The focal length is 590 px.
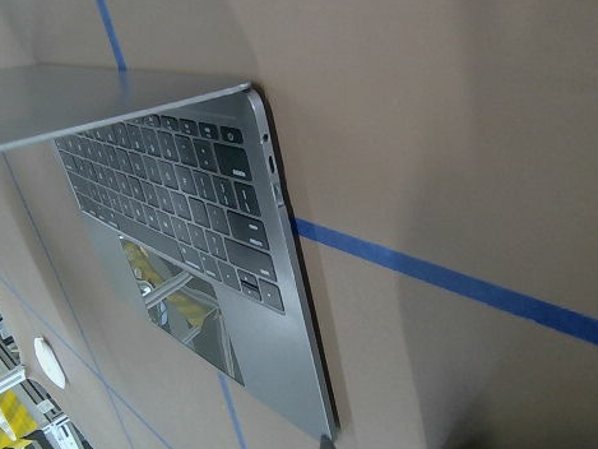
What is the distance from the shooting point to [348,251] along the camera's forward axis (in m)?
0.258

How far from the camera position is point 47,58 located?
1.426ft

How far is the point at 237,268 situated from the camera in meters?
0.327

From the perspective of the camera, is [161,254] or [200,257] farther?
[161,254]

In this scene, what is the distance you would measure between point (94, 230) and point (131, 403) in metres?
0.345

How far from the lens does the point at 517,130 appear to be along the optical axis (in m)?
0.172

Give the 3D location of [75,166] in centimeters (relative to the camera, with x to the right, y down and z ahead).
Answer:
(-17.7, -4.6, 46.8)

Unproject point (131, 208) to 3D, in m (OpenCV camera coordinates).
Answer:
(-0.117, -0.011, 0.412)

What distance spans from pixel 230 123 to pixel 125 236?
0.704ft

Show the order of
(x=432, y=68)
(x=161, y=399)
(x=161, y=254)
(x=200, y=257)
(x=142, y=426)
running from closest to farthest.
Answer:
1. (x=432, y=68)
2. (x=200, y=257)
3. (x=161, y=254)
4. (x=161, y=399)
5. (x=142, y=426)

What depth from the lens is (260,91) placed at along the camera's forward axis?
25.7 cm

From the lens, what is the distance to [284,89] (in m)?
0.244

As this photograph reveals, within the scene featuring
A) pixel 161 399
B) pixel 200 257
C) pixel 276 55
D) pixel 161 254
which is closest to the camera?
pixel 276 55

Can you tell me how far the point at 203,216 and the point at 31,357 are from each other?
1.255 meters

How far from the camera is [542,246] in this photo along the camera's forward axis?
7.16 inches

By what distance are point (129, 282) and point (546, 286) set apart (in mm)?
383

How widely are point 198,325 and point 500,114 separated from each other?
294 mm

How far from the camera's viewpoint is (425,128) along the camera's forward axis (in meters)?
0.197

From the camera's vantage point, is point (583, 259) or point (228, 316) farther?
point (228, 316)

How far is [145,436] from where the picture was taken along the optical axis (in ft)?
2.578

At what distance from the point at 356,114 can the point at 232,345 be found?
214 mm

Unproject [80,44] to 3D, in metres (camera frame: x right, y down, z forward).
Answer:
(-0.140, -0.115, 0.381)

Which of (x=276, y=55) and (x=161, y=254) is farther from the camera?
(x=161, y=254)
